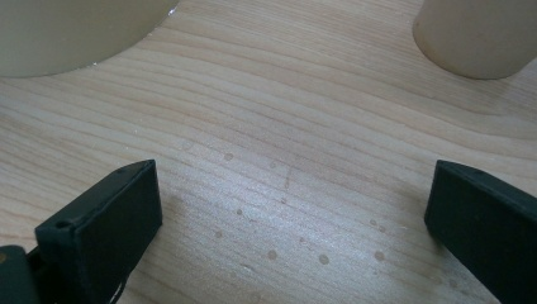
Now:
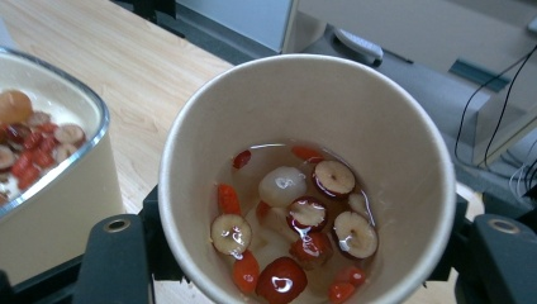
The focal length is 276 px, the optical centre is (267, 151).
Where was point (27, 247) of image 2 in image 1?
out of view
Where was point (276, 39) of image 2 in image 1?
out of view
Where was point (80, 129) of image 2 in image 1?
out of view
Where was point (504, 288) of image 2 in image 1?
on the gripper
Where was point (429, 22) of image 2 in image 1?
out of view
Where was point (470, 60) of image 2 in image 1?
out of view
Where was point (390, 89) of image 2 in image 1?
out of view
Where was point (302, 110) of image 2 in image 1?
out of view
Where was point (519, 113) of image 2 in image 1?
out of view
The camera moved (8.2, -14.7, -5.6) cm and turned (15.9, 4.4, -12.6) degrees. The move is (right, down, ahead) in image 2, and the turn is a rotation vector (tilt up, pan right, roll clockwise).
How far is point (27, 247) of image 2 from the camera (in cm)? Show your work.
Same point in image 1: out of view, so can't triangulate
Depth by eye ≈ 13.6 cm
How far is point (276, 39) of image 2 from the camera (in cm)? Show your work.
Same point in image 1: out of view, so can't triangulate
Depth by eye ≈ 152.9 cm
